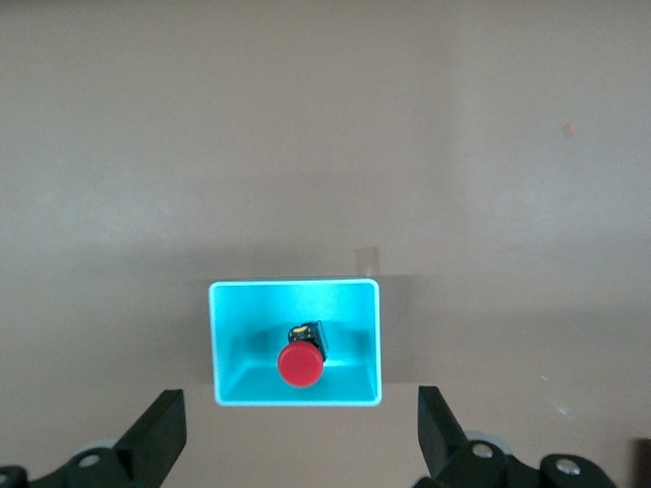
Please tell me the depth of the box at pixel (229, 346) as seen from the camera. In meters, please. Just the number.

0.366

how far away is the button at pixel (301, 364) from the camera in this shot
In meters, please. Just the number.

0.327

How far is the button at pixel (301, 364) located from the box at pixel (229, 346) (meters)? Just the number.

0.080

What is the direct line distance between the spot at (573, 204) and the spot at (232, 347) (meters)? Just the number.

0.354

For this image, determine the depth of the spot at (327, 228). In meters, please. Just the number.

0.394

